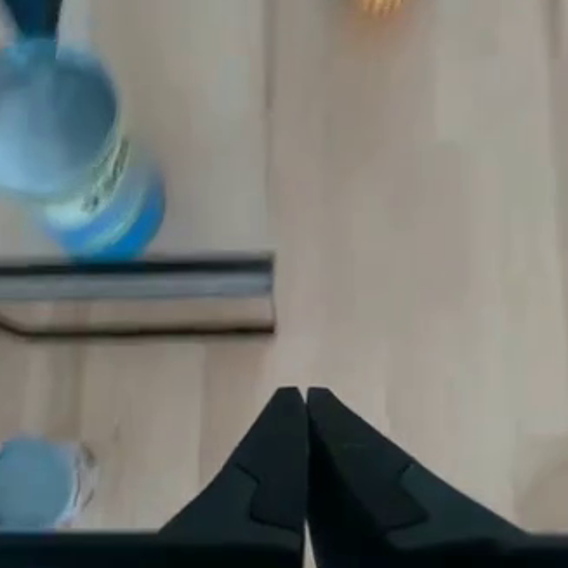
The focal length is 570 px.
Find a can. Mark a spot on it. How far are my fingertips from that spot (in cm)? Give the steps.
Where the fingertips would meet: pixel (306, 402), depth ≈ 10.9 cm
Can: pixel (47, 146), depth ≈ 22.2 cm
Ahead = object depth - fingertip depth = 22.2 - 10.9 = 11.3 cm
Right of the fingertips ≈ -9.1 cm
Down from the fingertips ≈ -8.1 cm
Distance = √(ahead² + right² + down²) = √(11.3² + (-9.1)² + (-8.1)²) = 16.6 cm
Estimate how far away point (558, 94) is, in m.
0.48
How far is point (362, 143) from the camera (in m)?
0.48
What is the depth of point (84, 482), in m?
0.41
